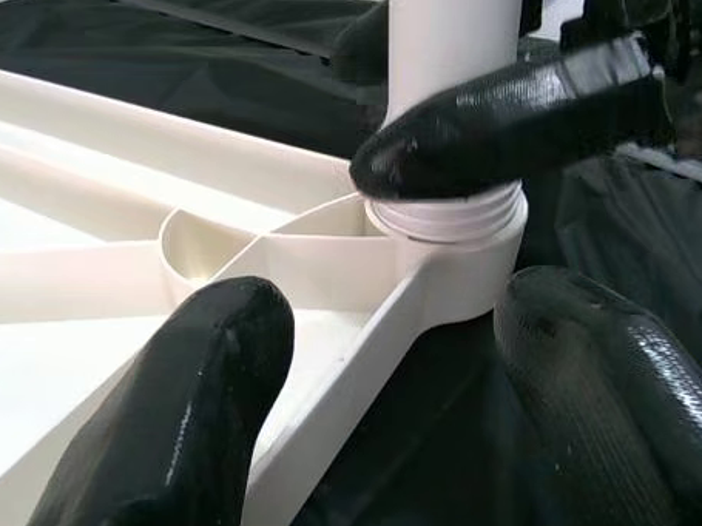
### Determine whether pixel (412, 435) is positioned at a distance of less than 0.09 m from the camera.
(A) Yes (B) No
B

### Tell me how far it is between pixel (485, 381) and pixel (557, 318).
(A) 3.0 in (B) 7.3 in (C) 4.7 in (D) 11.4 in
C

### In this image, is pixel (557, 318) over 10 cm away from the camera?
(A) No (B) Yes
A

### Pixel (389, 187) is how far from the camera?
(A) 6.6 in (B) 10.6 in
A

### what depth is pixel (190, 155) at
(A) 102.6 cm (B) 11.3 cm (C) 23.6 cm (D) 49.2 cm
C

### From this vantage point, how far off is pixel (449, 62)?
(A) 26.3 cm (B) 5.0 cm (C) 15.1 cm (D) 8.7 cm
C

